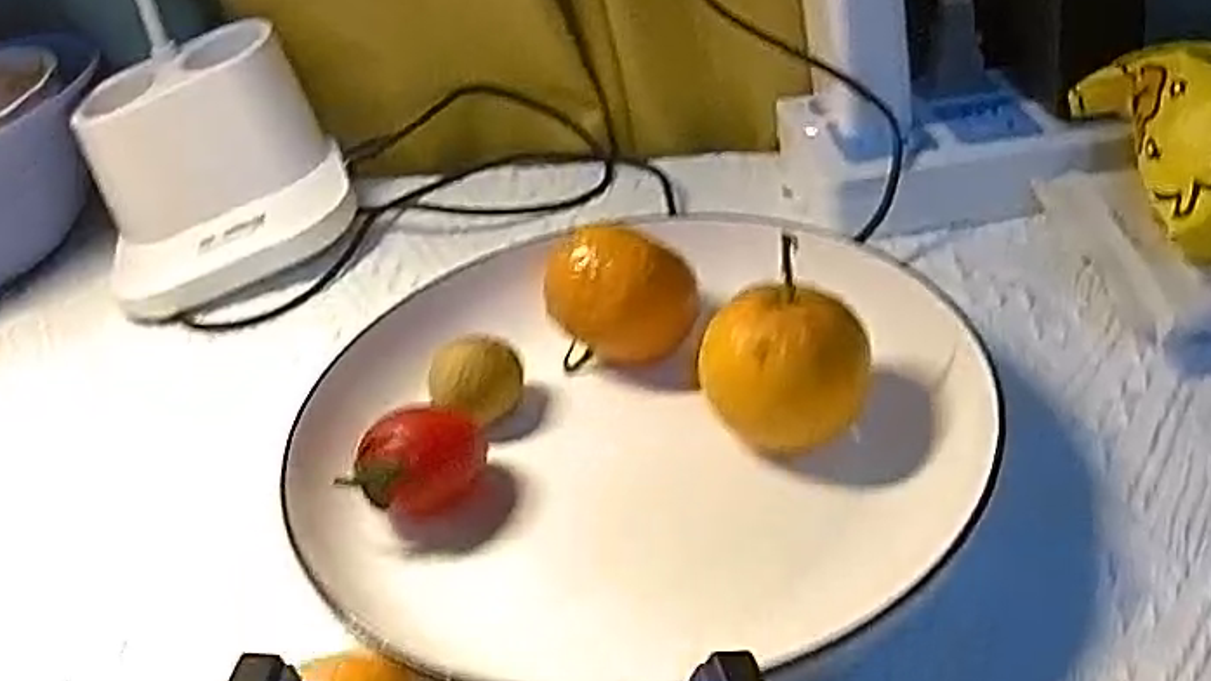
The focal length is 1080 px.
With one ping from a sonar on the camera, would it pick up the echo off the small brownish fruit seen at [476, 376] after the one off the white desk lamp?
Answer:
No.
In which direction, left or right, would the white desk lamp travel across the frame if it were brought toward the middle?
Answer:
Right.
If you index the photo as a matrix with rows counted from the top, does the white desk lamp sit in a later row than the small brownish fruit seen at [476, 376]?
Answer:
No.
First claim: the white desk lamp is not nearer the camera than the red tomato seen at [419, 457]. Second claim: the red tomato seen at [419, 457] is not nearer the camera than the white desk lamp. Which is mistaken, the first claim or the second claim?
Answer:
The second claim.
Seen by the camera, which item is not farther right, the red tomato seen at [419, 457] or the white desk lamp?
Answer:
The white desk lamp.
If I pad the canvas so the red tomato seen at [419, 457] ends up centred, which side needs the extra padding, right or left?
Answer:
Left.
